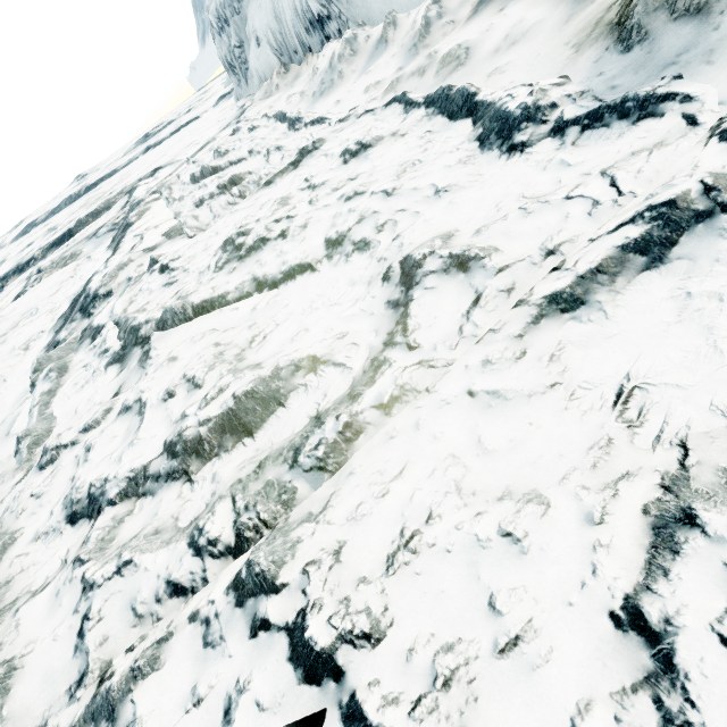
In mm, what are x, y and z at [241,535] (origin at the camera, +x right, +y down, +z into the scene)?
(-846, 1192, 2518)

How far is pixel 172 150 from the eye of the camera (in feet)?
53.1

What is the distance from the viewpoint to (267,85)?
1322 cm

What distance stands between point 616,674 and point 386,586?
3.14ft

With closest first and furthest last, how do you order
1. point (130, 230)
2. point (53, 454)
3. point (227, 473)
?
point (227, 473), point (53, 454), point (130, 230)

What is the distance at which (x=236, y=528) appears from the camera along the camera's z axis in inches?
98.5

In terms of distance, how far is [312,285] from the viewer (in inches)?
168

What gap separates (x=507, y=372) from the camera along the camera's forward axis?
239cm

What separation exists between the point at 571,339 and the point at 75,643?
13.2ft

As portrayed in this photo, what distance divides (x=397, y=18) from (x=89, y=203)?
16271 mm

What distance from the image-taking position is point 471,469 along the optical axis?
2090mm

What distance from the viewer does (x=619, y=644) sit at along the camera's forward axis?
55.1 inches

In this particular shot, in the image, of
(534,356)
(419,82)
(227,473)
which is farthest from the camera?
(419,82)

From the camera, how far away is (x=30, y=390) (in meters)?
6.18

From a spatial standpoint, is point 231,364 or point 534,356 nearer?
point 534,356

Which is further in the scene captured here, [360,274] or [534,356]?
[360,274]

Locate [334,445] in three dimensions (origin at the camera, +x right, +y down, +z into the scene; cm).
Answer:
(-21, 60, 263)

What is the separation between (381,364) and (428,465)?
3.06ft

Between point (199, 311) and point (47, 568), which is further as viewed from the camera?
point (199, 311)

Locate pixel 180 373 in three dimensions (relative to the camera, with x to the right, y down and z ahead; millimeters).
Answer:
(-2044, 108, 4051)

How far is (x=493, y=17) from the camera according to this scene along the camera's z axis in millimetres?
6270

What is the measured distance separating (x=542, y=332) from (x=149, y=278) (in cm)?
665

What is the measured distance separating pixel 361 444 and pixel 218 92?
27675mm
